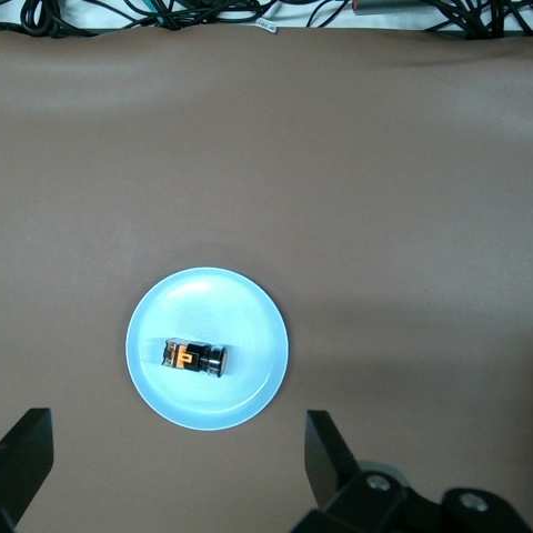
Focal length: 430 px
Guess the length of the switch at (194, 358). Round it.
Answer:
My estimate is 7 cm.
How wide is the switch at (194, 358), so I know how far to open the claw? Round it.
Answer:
It's about 3 cm across.
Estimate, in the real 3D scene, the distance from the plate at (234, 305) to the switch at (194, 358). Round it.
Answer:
Straight line: 8 cm.
